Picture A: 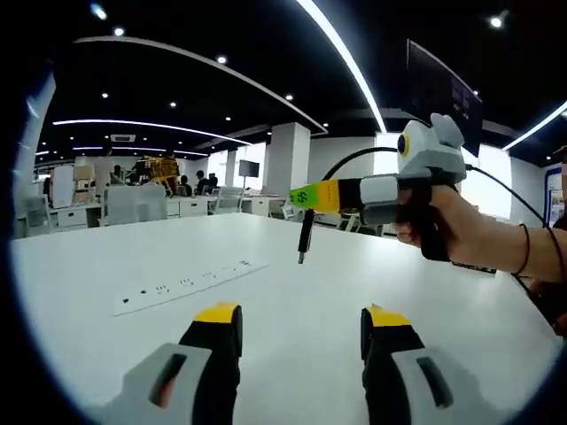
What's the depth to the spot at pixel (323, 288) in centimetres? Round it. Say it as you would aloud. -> twenty-seven centimetres
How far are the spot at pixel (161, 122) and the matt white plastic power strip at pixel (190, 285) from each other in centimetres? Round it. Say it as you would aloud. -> five hundred fifty centimetres
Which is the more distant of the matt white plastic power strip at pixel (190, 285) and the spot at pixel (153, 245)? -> the spot at pixel (153, 245)
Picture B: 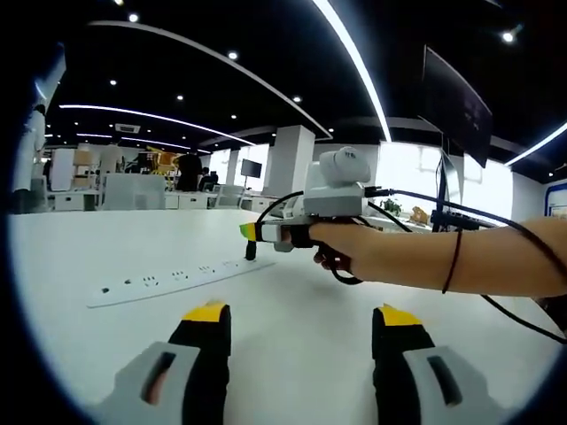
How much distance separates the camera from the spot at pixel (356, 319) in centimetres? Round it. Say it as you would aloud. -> seventeen centimetres
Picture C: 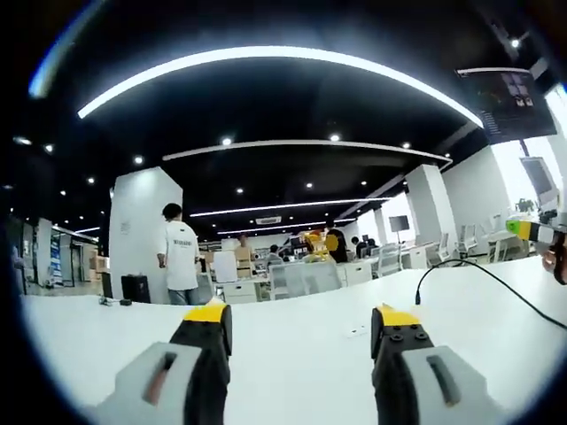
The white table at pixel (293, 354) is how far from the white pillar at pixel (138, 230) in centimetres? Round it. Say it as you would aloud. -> two hundred seventy-six centimetres
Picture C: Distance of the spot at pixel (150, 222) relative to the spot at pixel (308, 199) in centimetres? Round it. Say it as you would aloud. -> four hundred thirty-three centimetres
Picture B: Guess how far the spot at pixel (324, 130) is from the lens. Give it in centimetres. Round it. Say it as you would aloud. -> four hundred twenty-eight centimetres
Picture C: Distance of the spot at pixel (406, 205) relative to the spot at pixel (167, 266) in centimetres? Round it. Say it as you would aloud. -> six hundred thirty-four centimetres
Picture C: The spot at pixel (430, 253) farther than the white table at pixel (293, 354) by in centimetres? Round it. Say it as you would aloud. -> two hundred fifty-one centimetres
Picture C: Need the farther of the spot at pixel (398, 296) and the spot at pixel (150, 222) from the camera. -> the spot at pixel (150, 222)
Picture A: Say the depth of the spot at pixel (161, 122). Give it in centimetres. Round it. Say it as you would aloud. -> three hundred fifty-two centimetres
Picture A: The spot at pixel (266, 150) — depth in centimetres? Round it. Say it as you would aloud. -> five hundred sixty-five centimetres
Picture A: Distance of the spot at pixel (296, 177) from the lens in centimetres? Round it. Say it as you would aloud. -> four hundred twenty-six centimetres
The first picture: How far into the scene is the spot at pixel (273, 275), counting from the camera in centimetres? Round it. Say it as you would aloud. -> thirty-one centimetres
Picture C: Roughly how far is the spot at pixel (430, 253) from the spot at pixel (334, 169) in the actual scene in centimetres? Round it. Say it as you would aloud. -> two hundred seventy-seven centimetres
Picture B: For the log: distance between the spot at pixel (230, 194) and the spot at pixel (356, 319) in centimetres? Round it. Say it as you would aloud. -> two hundred forty-six centimetres
